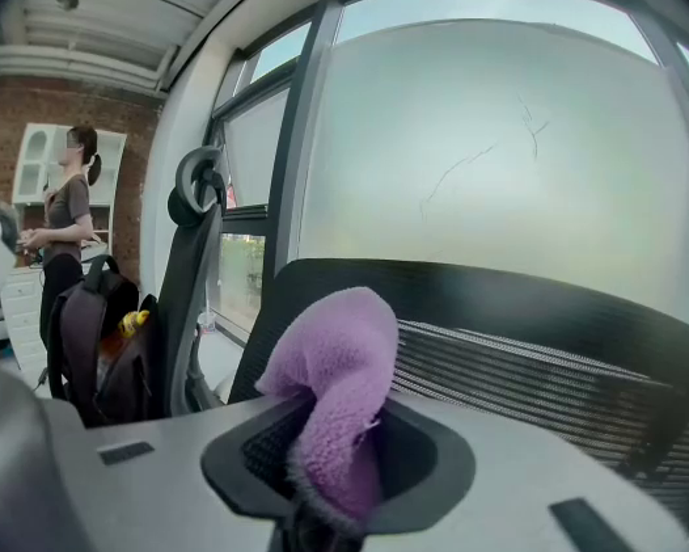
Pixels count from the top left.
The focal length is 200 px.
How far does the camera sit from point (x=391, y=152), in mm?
617 millimeters or so.
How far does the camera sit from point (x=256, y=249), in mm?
1049 millimeters or so.
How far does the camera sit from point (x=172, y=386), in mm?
284 millimeters or so.
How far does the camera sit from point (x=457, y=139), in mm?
504 millimeters or so.
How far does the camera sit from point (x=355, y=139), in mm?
682 millimeters or so.
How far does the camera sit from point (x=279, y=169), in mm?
736 millimeters or so.
